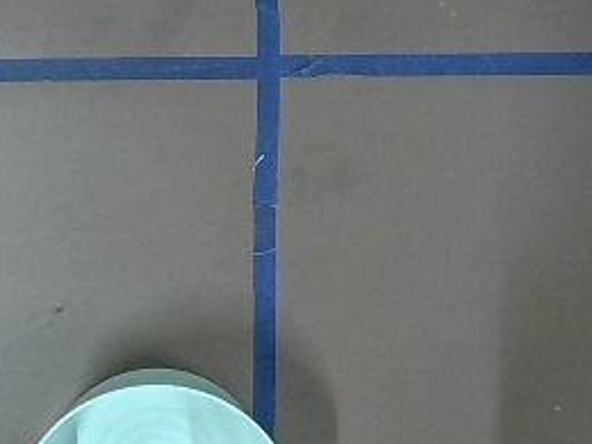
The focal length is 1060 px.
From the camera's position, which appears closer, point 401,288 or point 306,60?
point 306,60

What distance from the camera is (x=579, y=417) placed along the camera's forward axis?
20.64 inches

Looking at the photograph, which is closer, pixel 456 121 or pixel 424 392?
pixel 456 121

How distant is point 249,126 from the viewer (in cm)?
46.8

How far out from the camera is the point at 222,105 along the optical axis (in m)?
0.464

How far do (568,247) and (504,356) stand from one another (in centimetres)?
5.9

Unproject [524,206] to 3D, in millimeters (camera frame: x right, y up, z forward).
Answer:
(103, 8, 493)

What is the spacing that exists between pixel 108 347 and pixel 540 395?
20.3cm

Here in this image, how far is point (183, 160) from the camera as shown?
1.537 ft

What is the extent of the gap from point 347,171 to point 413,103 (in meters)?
0.042

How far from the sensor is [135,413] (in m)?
0.496

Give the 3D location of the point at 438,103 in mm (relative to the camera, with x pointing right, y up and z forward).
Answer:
(63, 53, 475)

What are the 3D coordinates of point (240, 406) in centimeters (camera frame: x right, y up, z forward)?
(-2.5, -8.0, 47.7)

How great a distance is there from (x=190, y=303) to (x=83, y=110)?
0.101m

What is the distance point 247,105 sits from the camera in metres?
0.465

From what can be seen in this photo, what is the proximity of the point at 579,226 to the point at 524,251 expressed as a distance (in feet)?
0.089

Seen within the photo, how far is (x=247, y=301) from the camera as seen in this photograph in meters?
0.490

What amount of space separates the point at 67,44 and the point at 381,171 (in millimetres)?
151

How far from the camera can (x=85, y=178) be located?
0.465 m

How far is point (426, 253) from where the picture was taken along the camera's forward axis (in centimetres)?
49.4

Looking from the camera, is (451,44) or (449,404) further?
(449,404)
